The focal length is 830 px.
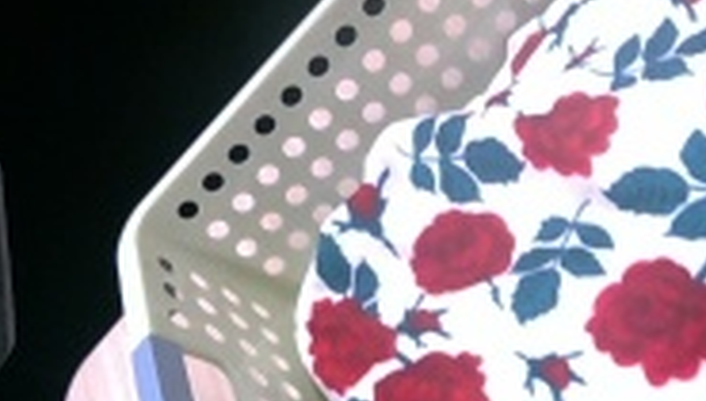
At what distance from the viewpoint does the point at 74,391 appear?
45.6 cm

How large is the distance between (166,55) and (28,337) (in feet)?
1.514

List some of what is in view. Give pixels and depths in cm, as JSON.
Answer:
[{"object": "basket", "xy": [383, 43], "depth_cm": 31.0}]

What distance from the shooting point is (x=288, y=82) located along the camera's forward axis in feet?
1.005

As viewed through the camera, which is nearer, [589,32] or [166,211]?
[589,32]

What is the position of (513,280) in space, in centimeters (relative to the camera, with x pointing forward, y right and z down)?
(25.2, 4.7, 2.3)

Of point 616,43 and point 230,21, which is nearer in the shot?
point 616,43

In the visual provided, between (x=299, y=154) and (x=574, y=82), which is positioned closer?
(x=574, y=82)

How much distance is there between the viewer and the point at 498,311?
0.250 meters

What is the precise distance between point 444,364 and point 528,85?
0.102 m

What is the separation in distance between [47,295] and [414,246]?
949 millimetres

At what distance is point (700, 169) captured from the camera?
0.755ft

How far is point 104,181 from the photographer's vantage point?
41.08 inches

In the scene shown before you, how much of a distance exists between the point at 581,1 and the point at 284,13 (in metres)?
0.736

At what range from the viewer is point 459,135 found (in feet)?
0.909

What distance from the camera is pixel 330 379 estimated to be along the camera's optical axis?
0.278 m

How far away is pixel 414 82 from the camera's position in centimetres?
32.2

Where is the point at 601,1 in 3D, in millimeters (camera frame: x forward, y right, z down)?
(287, 85, -68)
